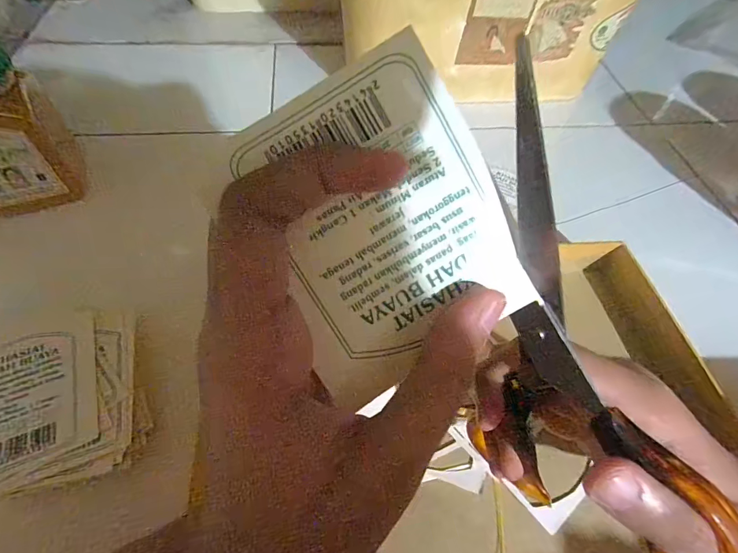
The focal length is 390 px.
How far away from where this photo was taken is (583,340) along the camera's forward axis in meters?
0.279

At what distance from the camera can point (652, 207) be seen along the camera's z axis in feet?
1.273

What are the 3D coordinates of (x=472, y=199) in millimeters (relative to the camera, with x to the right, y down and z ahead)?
(28, -21, 107)

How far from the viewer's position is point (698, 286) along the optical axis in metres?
0.360

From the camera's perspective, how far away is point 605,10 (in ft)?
1.147

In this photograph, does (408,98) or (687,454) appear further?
(687,454)

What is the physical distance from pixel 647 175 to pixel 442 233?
39.1cm

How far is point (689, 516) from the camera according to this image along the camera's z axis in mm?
101

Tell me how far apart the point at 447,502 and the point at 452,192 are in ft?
0.554

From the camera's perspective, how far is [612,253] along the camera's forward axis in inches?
10.79

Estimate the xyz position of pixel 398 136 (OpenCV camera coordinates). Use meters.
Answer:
(0.008, -0.037, 0.103)

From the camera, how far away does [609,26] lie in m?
0.364

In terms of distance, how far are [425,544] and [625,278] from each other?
0.208 meters

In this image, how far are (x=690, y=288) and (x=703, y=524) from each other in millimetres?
347

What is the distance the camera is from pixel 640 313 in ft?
0.831

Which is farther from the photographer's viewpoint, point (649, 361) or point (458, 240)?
point (649, 361)

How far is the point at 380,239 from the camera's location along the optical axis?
0.108 meters

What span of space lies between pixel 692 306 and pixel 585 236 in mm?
127

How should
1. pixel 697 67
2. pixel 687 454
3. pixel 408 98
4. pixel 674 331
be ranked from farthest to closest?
pixel 697 67 > pixel 674 331 > pixel 687 454 > pixel 408 98

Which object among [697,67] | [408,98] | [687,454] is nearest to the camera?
[408,98]

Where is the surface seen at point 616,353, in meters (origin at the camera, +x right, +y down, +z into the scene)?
(0.165, 0.051, 0.261)

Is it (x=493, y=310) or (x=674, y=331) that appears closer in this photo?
(x=493, y=310)

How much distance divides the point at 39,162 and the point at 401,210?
0.304 m
